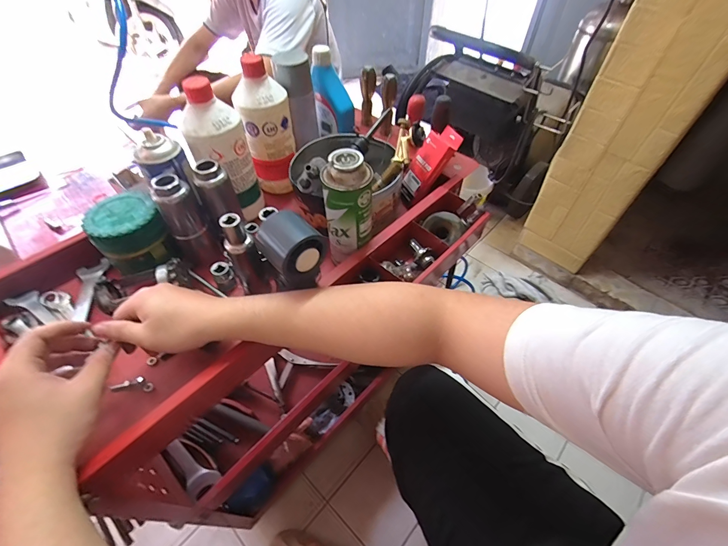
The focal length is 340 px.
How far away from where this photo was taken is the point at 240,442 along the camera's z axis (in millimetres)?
633

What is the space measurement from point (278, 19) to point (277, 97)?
0.739 metres

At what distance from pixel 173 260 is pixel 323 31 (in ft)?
3.649

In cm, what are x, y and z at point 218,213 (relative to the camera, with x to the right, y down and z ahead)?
(-22.0, -8.9, 51.4)

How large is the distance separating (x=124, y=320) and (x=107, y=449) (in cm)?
12.9

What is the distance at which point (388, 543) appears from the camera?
863 mm

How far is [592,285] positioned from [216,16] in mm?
1774

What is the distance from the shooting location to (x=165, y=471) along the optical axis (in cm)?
58.5

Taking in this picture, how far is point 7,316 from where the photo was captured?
47.8 centimetres

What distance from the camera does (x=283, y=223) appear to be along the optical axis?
1.220 feet

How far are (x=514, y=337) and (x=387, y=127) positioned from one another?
0.568 metres

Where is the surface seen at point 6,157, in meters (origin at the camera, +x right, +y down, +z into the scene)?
(-1.710, -0.554, 1.630)

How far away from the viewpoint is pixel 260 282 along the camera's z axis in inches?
19.46

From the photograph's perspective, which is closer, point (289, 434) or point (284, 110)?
point (284, 110)

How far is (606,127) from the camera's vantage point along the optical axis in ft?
3.222

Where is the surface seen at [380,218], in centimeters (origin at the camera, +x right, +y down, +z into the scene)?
(2.9, -9.3, 58.0)

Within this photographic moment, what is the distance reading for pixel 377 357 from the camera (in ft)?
1.206

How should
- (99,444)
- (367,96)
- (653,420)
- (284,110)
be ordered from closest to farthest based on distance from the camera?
(653,420) → (99,444) → (284,110) → (367,96)

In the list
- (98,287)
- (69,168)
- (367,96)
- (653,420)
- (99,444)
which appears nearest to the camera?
(653,420)

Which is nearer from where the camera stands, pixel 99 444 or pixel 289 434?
pixel 99 444

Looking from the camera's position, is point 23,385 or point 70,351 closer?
point 23,385

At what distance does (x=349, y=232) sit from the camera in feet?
1.559

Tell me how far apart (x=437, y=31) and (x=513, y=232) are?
91.4 centimetres
